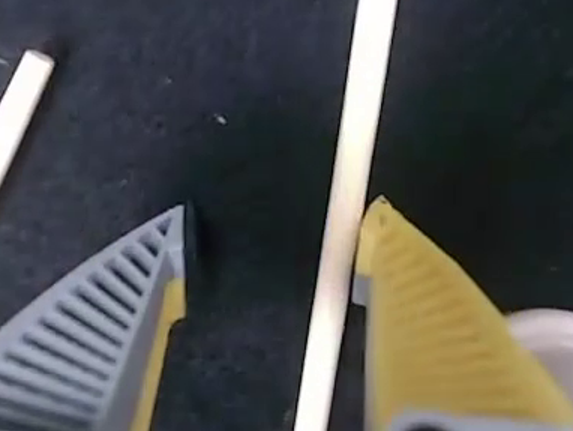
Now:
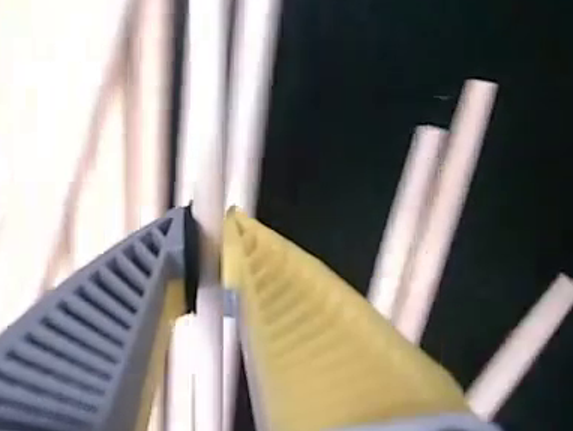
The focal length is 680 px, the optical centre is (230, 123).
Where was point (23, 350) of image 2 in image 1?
on the gripper
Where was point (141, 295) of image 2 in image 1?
on the gripper
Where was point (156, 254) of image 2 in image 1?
on the gripper
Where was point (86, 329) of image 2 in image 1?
on the gripper
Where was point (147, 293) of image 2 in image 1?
on the gripper
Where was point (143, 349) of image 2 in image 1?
on the gripper
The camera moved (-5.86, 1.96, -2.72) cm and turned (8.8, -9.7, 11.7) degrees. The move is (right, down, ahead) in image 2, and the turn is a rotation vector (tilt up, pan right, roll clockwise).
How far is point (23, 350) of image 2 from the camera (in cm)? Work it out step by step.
In image 1: it moves with the camera, so can't triangulate
Depth ~ 9.2 cm
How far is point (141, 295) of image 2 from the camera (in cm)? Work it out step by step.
In image 1: it moves with the camera, so can't triangulate
Depth ~ 10.7 cm
